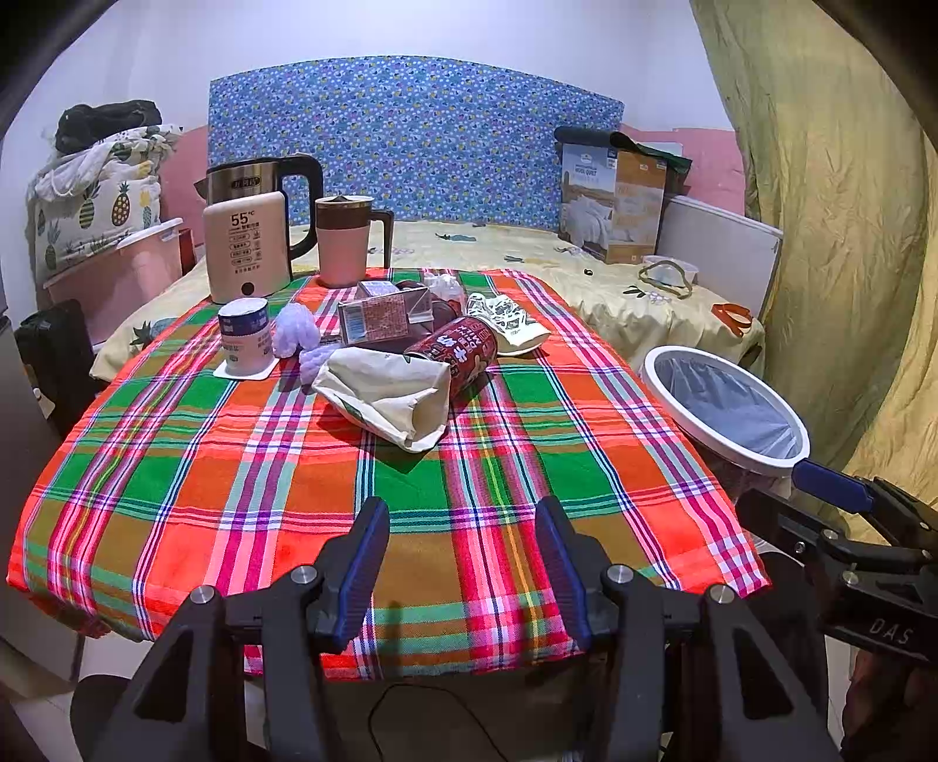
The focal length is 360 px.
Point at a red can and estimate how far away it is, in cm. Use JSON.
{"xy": [455, 358], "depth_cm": 25.7}
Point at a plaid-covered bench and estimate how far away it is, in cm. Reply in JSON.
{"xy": [411, 516], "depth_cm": 19.2}
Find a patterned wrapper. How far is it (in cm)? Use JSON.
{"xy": [510, 323], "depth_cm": 37.1}
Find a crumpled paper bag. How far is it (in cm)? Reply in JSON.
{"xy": [387, 393], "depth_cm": 23.6}
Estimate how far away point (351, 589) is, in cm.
7.3
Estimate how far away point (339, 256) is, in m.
0.472
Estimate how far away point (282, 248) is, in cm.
47.1
